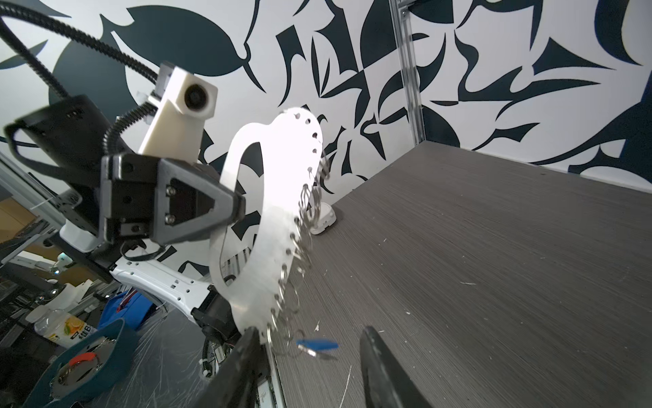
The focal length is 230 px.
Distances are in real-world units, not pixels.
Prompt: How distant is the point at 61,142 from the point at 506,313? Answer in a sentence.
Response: The actual distance between the point at 506,313 and the point at 61,142 is close to 578 millimeters.

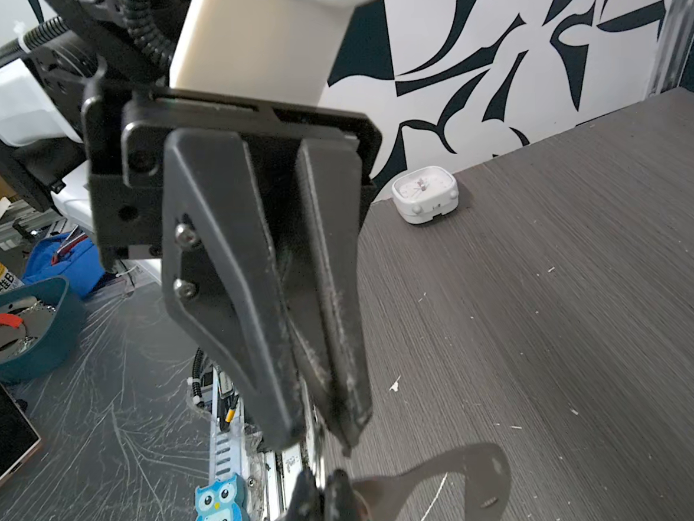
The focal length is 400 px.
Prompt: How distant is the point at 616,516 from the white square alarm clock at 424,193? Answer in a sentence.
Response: The actual distance between the white square alarm clock at 424,193 and the point at 616,516 is close to 420 millimeters.

